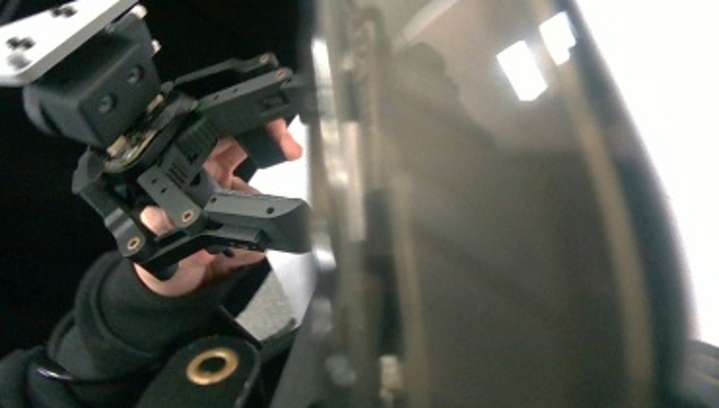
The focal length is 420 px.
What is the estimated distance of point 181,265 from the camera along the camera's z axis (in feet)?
0.72

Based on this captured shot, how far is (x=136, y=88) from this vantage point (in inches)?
7.11

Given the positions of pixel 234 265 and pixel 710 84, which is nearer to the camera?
pixel 710 84

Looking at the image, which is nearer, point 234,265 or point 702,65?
point 702,65

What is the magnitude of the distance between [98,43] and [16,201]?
629 millimetres

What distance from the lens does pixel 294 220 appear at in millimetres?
163

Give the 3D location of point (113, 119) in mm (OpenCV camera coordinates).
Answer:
(-102, -35, 176)

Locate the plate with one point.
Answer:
(484, 204)

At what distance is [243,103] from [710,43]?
21.9 cm

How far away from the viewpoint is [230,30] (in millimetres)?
742

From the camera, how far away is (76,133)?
0.18 metres

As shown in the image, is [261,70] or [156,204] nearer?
[156,204]

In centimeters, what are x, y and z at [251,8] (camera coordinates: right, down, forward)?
(-18.7, -33.9, 72.9)

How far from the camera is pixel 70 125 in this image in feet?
0.56

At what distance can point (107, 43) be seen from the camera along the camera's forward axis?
169mm

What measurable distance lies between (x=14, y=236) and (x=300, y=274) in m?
0.56

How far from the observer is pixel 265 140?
0.23m

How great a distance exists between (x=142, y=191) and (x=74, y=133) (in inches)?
1.37
